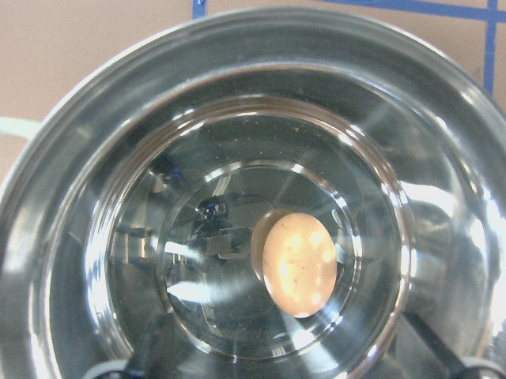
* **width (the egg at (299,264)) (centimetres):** 4.4
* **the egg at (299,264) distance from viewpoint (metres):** 0.205
